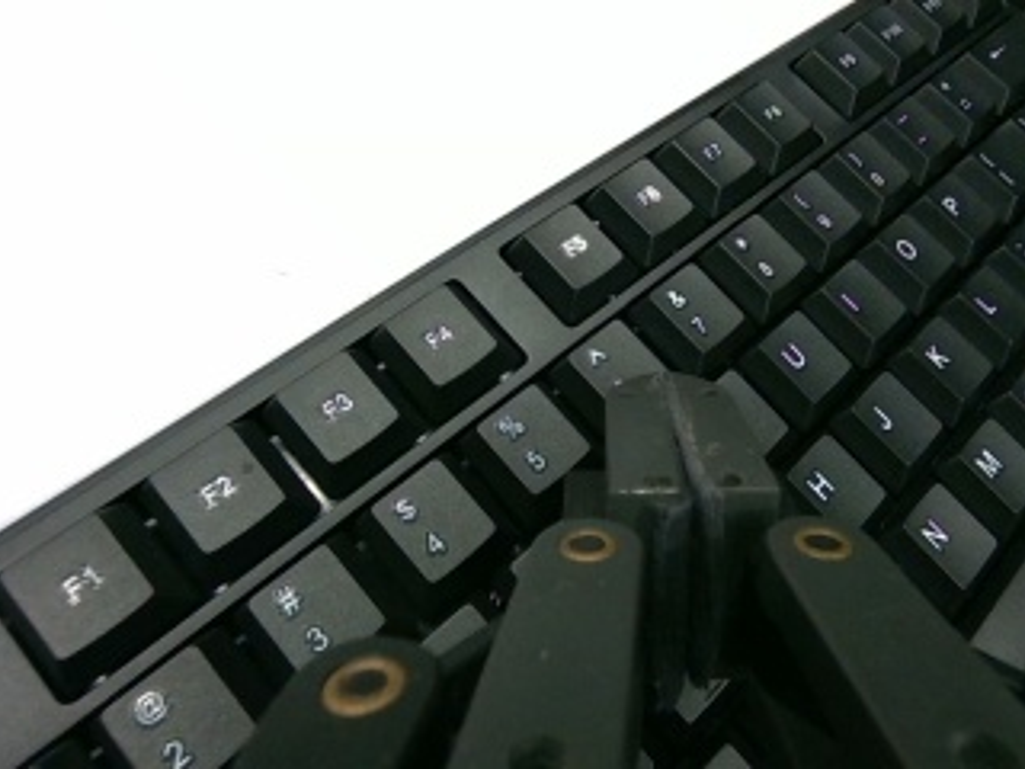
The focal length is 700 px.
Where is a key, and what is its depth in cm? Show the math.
Position in the image: (94, 594)
Opposite edges: (52, 540), (134, 654)
Apparent span = √((134 - 52)² + (654 - 540)²) = 140 px
True span ≈ 1.8 cm
Distance = focal length · true span / apparent span = 700 · 1.8 / 140 = 9.0 cm
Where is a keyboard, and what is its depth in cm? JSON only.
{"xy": [908, 238], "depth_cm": 13.9}
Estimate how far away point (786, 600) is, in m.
0.063
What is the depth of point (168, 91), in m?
0.145
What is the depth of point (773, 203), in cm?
13.5
